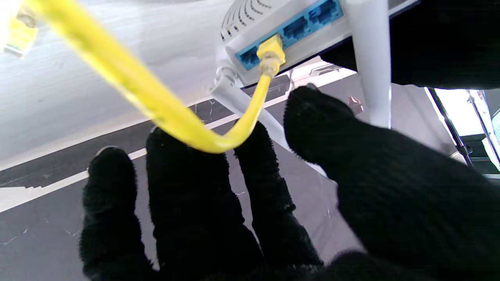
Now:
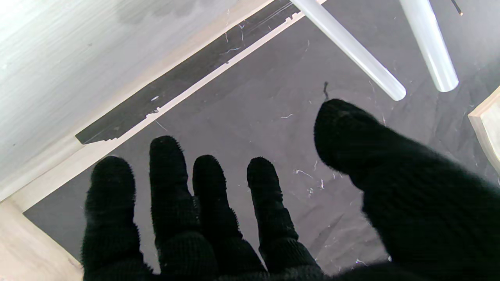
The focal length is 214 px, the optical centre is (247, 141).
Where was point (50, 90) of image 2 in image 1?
out of view
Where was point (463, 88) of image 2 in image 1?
hidden
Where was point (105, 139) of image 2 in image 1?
[26, 186]
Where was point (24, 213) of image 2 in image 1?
out of view
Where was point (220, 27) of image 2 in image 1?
[191, 99]
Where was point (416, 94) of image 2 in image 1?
hidden
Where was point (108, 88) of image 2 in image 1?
[50, 135]
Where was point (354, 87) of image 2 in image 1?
[304, 176]
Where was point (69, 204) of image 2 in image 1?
out of view
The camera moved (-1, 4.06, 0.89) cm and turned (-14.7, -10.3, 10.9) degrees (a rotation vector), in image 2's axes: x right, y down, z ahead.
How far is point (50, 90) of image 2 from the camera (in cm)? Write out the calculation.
In image 1: out of view, so can't triangulate
Depth ≈ 24.0 cm
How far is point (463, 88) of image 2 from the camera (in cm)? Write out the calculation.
In image 1: hidden, so can't triangulate
Depth ≈ 53.7 cm
